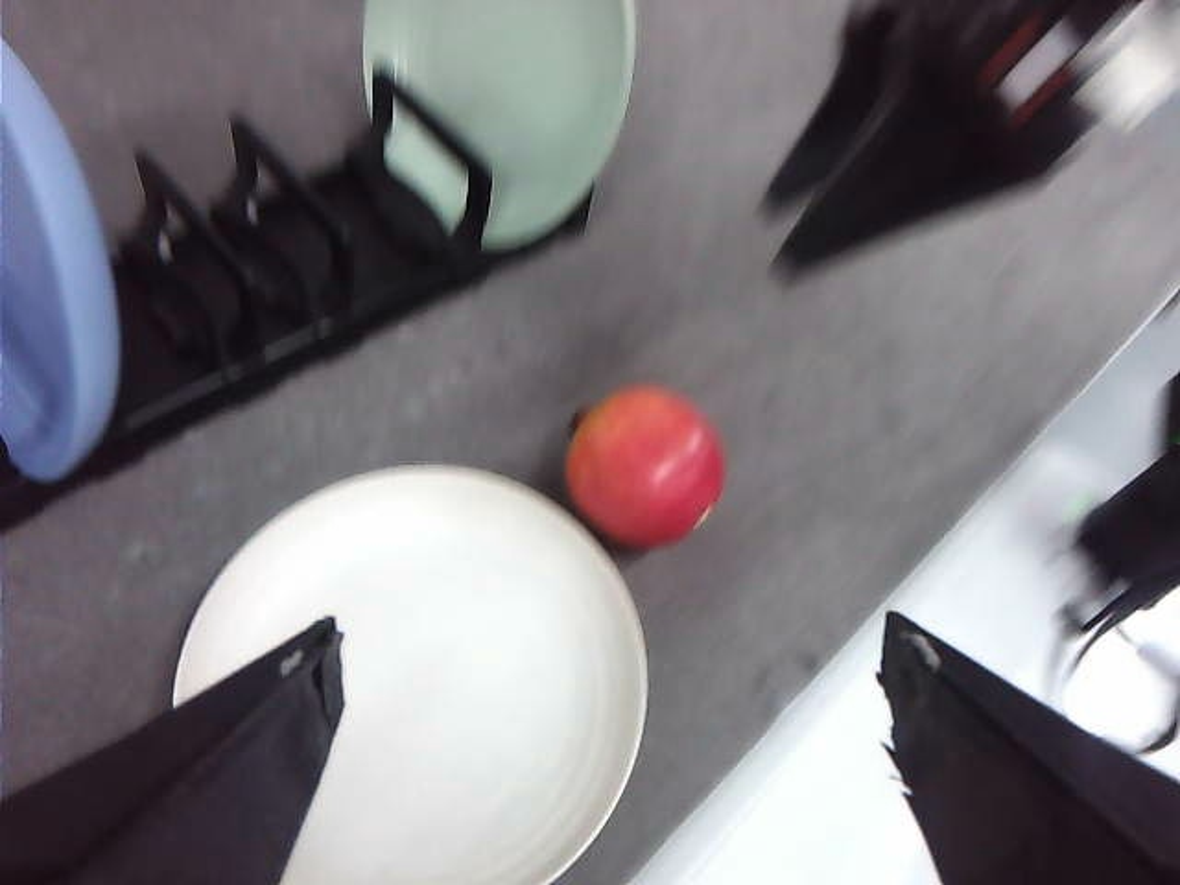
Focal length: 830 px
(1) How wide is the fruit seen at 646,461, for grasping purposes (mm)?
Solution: approximately 80 millimetres
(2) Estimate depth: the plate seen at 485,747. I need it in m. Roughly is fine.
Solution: approximately 0.38 metres
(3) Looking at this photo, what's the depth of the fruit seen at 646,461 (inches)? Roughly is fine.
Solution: approximately 16 inches
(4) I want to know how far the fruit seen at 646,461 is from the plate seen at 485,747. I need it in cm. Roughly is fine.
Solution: approximately 15 centimetres
